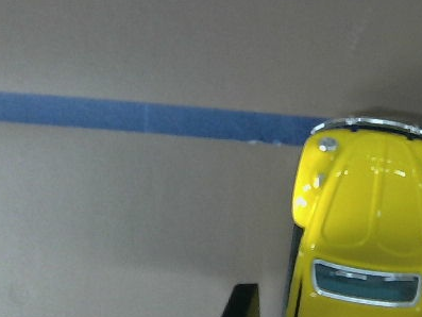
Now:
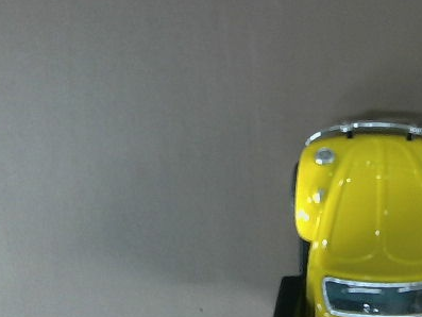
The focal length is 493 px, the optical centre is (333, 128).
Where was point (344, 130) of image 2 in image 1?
moved
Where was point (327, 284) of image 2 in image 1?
moved
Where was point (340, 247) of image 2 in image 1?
moved
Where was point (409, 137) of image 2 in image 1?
moved
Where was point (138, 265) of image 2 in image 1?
out of view
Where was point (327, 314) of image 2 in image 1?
moved
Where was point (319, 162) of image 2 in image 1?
moved
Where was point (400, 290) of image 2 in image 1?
moved
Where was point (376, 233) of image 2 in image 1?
moved
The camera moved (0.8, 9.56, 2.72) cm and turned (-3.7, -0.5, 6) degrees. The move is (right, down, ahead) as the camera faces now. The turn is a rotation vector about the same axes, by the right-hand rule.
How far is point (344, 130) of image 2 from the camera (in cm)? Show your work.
Same point in image 1: it moved, so can't triangulate
Depth by eye ≈ 14.9 cm
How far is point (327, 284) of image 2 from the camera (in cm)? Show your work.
Same point in image 1: it moved, so can't triangulate
Depth by eye ≈ 12.5 cm
